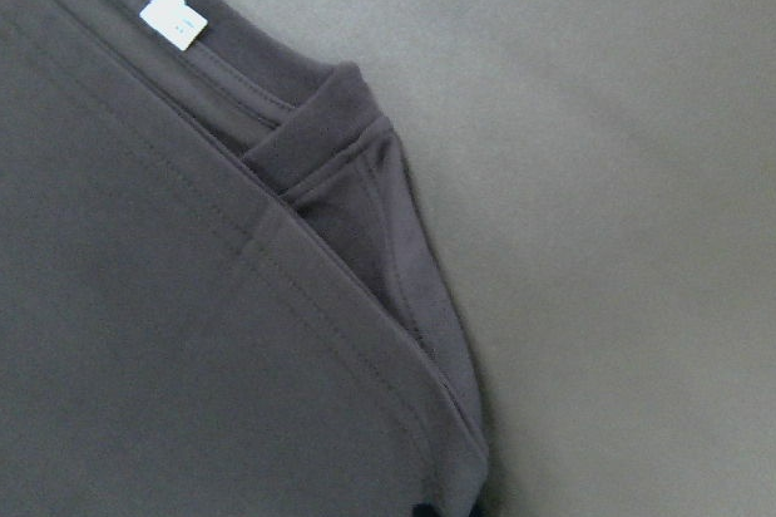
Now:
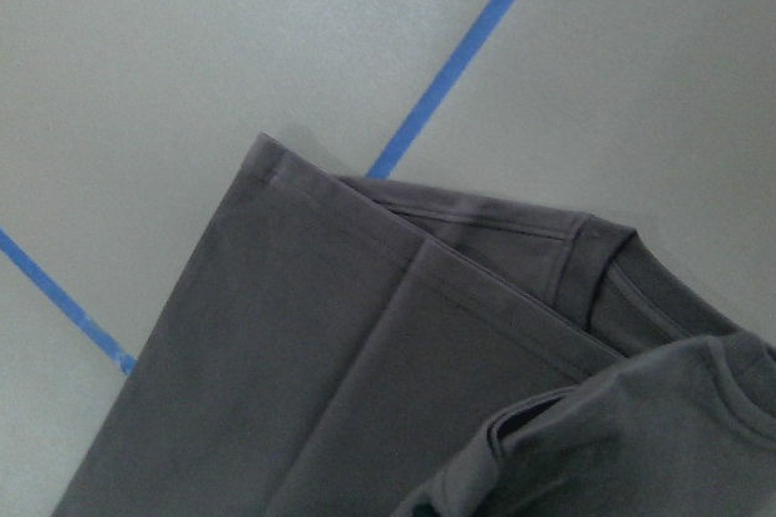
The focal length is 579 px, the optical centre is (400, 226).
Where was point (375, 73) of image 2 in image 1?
out of view
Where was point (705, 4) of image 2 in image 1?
out of view
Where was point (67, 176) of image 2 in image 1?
out of view
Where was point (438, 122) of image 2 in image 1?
out of view
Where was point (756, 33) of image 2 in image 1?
out of view
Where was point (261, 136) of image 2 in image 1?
out of view
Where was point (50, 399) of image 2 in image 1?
out of view
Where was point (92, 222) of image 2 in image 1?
out of view
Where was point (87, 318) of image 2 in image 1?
out of view
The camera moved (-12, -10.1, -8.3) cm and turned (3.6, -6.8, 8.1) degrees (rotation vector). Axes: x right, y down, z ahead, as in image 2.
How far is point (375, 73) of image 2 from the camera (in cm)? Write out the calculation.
In image 1: out of view, so can't triangulate
Estimated depth ≈ 29.9 cm
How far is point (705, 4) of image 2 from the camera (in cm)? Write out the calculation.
In image 1: out of view, so can't triangulate
Estimated depth ≈ 26.0 cm
